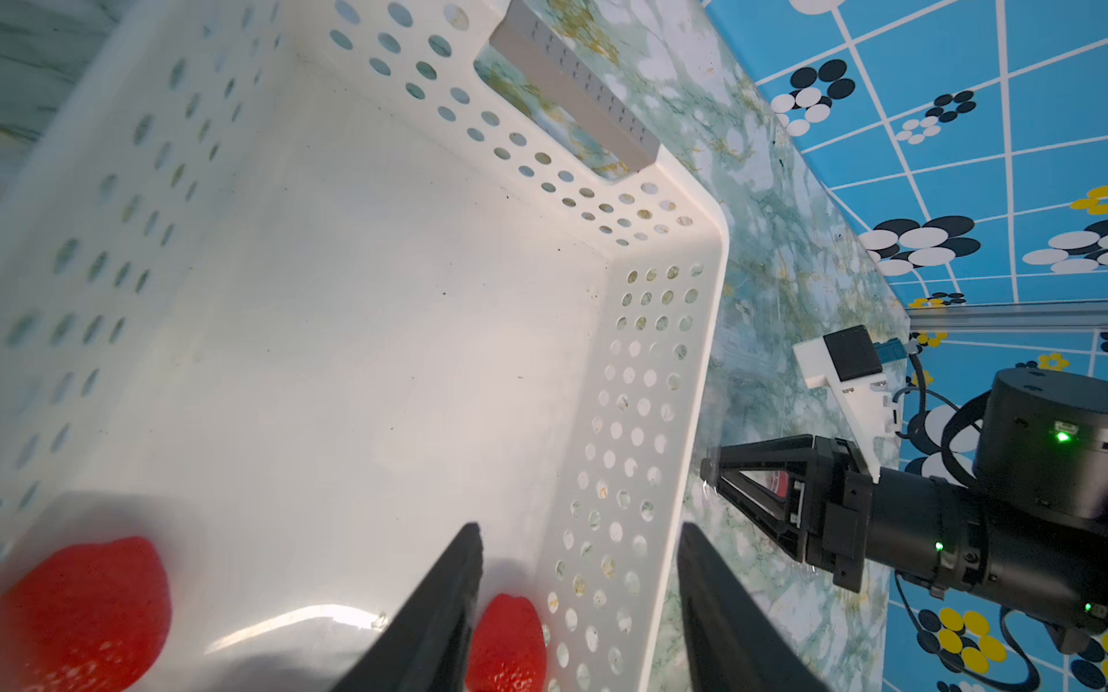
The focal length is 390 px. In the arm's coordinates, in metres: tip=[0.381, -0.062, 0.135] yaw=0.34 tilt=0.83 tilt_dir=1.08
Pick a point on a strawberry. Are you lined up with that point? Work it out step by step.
Strawberry: at (508, 645)
Going straight down, the gripper lands at: (414, 447)
Gap right in the image ≈ 0.037 m
Gap up in the image ≈ -0.090 m
Image right, in the arm's axes = (cos(yaw), sin(yaw)) = (cos(0.34), sin(0.34)) = (0.943, 0.333)
Image up, in the arm's axes = (-sin(yaw), cos(yaw)) = (-0.333, 0.943)
Move = gap right × image right + gap up × image up = 0.037 × (0.943, 0.333) + (-0.090) × (-0.333, 0.943) = (0.065, -0.073) m
New position = tip + move = (0.381, -0.062) + (0.065, -0.073) = (0.446, -0.135) m
Distance to move = √(0.065² + (-0.073)²) = 0.098 m
Lined up (within 0.02 m)? 0.098 ≥ 0.02, so no
